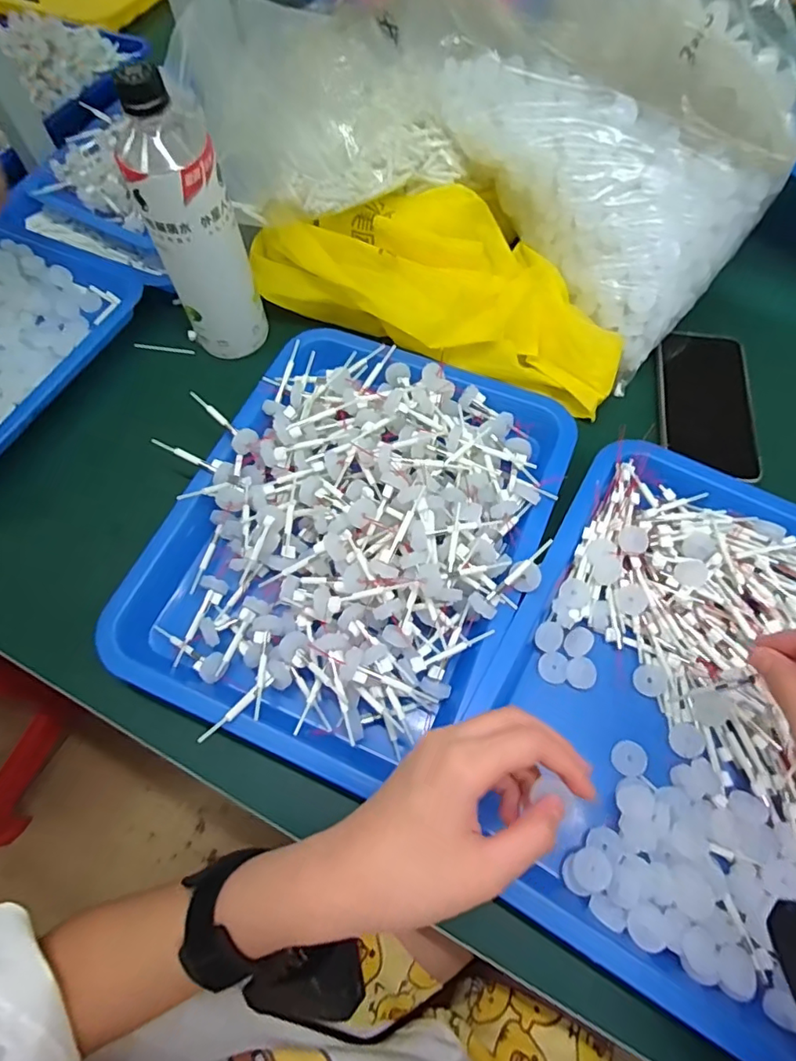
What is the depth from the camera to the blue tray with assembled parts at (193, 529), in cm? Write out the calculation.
Opposite edges: (450, 367), (261, 750)
Physical span parallel to the image plane ~ 31.8 cm
Apparent span = sqrt((450 - 261)**2 + (750 - 367)**2) = 427 px
Focal length ~ 540 px
Distance = focal length * physical span / apparent span = 540 * 31.8 / 427 = 40.2 cm
